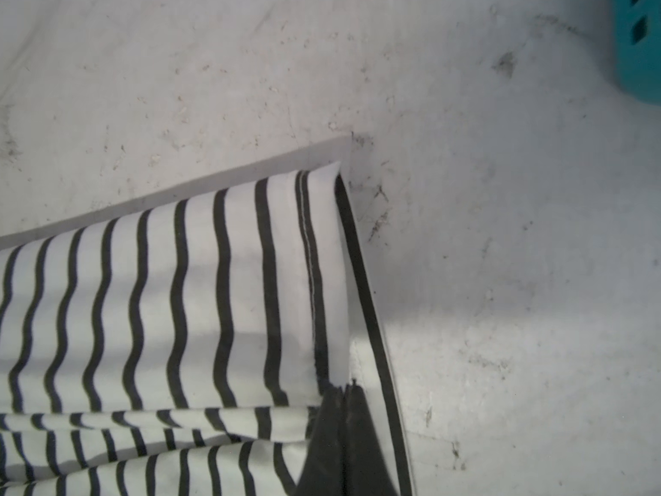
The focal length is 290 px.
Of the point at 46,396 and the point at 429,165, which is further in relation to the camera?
the point at 46,396

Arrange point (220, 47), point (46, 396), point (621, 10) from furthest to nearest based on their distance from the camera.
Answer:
point (46, 396) > point (220, 47) > point (621, 10)

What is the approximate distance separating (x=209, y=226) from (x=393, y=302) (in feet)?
0.28

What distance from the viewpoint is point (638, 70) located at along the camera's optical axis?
0.09 m

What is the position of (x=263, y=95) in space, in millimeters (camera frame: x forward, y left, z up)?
(126, 29, 62)

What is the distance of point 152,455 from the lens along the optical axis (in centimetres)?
15.3

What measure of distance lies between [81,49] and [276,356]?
163 millimetres

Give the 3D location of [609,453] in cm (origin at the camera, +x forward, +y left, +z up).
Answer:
(11.7, -11.6, -7.9)

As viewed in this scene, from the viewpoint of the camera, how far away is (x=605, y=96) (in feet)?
0.34

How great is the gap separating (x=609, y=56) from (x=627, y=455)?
14.7 cm

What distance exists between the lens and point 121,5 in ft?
0.44

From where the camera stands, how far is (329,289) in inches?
4.47

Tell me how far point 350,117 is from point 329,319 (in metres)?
0.08

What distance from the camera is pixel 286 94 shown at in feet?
0.41

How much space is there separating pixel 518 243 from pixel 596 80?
0.06m

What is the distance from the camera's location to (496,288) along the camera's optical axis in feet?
0.39

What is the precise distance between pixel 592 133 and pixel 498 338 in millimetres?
82

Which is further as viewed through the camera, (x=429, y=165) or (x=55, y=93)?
(x=55, y=93)

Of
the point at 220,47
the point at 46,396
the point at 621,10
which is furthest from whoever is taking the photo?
the point at 46,396

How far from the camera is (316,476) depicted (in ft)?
0.20

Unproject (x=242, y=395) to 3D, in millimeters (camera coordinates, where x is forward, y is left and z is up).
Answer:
(127, 38, -59)

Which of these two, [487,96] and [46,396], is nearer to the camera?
[487,96]

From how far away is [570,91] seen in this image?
10.5cm
